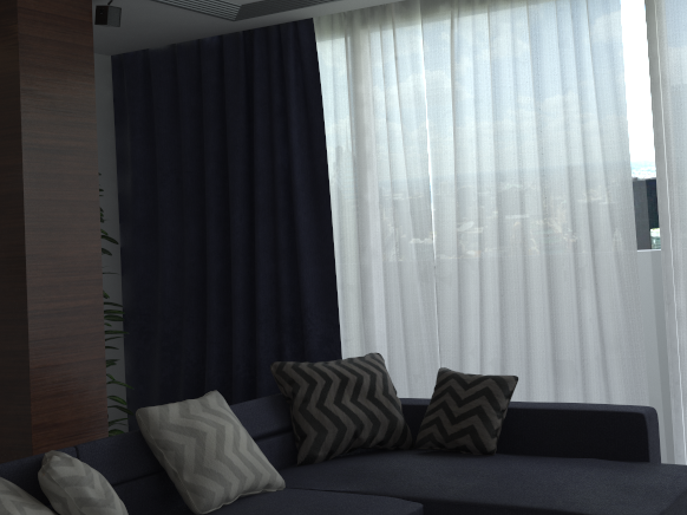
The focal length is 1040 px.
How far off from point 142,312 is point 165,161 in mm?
959

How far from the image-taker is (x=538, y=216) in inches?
208

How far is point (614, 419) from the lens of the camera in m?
4.39

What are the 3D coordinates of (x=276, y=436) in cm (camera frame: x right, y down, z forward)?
(-29, 78, 465)

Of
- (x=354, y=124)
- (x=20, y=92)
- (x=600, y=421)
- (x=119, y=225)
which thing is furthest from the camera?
(x=119, y=225)

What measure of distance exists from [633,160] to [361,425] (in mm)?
1856

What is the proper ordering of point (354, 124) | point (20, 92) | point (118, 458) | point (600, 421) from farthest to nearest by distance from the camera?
point (354, 124) > point (20, 92) > point (600, 421) > point (118, 458)

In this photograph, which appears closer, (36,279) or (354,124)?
(36,279)

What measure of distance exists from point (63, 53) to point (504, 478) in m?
2.83

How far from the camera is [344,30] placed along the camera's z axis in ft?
19.2

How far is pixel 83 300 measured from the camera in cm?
505

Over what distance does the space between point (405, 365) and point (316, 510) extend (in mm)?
1941

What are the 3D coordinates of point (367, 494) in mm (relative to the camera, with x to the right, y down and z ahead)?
(96, 908, 4079)

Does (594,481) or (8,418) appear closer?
(594,481)

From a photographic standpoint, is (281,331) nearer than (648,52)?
No

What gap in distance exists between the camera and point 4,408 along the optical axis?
4.87 metres

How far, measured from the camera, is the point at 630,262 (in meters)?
4.98

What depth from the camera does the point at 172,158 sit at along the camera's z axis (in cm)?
646

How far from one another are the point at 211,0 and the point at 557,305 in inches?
92.1

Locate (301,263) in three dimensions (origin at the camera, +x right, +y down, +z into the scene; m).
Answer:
(-0.23, 0.03, 5.92)

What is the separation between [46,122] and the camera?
4.89 meters

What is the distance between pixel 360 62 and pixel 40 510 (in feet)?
10.9

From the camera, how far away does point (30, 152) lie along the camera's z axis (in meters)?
4.80
